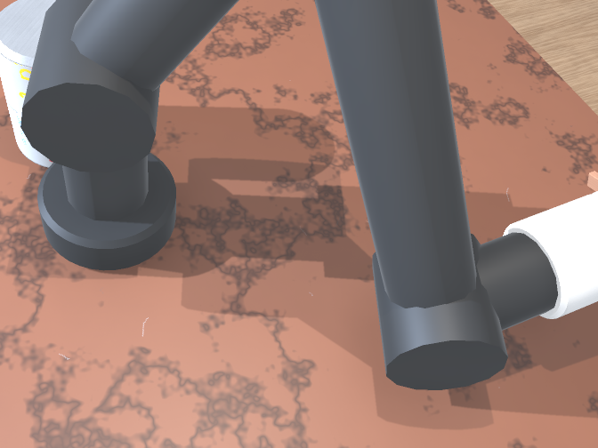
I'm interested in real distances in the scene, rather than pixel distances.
Measured point to point, the spot at pixel [60, 389] and the spot at pixel [412, 136] are 0.267 m apart.
Measured point to point, the spot at pixel [365, 249] and the spot at pixel [524, 270] are 0.132 m apart.
Measured point to point, the spot at pixel [415, 104] and the spot at pixel [387, 229] are 0.078 m apart.
